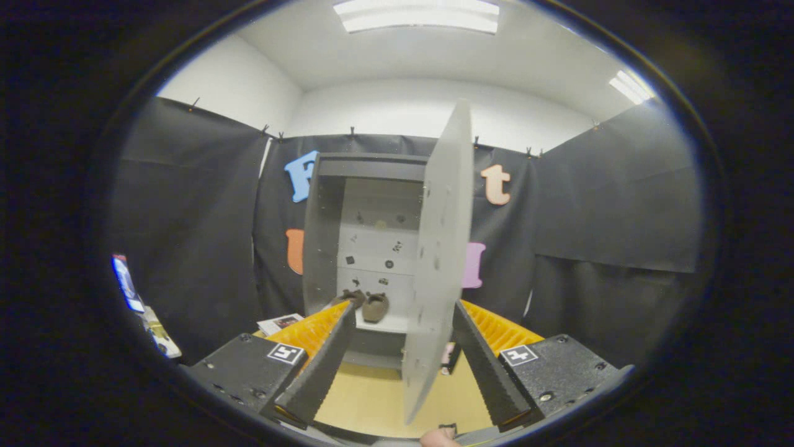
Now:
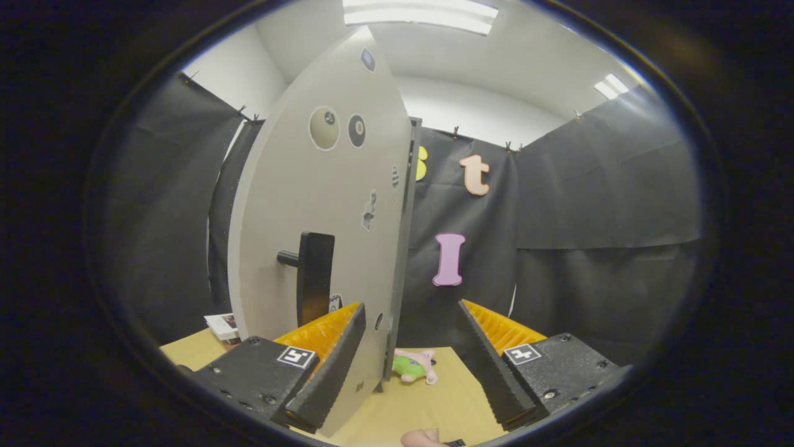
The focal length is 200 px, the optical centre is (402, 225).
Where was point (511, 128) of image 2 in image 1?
[531, 130]
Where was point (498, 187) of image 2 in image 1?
[519, 195]
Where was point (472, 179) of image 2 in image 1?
[493, 189]
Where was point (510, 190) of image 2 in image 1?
[530, 197]
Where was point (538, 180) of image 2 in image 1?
[556, 190]
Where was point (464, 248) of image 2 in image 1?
[484, 255]
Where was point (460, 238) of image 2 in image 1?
[481, 246]
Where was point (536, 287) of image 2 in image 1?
[549, 291]
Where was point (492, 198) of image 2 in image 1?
[513, 207]
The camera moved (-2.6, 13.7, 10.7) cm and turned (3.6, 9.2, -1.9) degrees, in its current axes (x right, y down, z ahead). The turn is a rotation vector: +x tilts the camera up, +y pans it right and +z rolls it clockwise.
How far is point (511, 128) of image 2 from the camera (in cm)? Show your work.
In image 1: (531, 130)
Lens distortion: too large to triangulate
Estimated depth ~ 126.4 cm
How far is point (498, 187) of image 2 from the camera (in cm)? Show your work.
In image 1: (519, 195)
Lens distortion: too large to triangulate
Estimated depth ~ 102.1 cm
